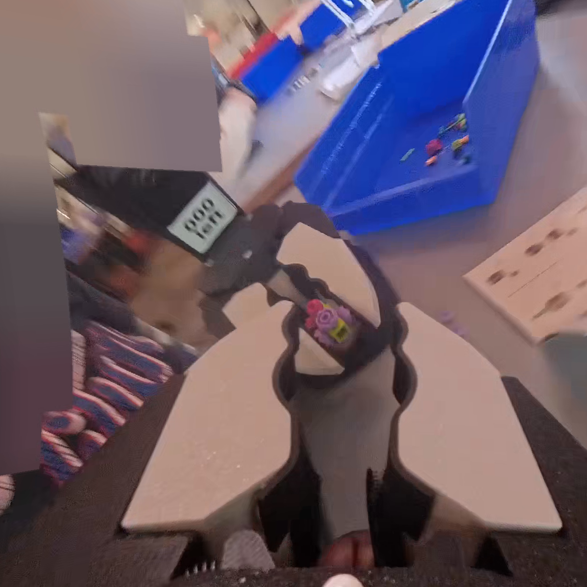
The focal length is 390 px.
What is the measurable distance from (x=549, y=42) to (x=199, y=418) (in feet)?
2.09

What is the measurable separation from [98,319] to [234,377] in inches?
10.54

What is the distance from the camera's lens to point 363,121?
1.769 feet

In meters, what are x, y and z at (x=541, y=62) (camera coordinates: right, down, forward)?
(0.308, -0.283, 0.471)

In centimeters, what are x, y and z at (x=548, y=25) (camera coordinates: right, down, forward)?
(35.0, -36.1, 52.3)

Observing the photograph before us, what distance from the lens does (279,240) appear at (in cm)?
23.6

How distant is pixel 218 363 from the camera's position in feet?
0.33

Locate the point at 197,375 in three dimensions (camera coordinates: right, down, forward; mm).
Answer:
(-22, 20, 96)

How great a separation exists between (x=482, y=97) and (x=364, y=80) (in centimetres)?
26.7

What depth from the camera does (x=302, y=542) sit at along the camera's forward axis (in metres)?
0.26

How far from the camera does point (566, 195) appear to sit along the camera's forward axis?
0.30m

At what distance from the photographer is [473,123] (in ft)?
1.03

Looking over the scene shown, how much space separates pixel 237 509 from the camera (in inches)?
2.52

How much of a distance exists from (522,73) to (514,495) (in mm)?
490

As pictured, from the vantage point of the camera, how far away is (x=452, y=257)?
34.7 centimetres

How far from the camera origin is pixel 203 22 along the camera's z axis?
5408 millimetres
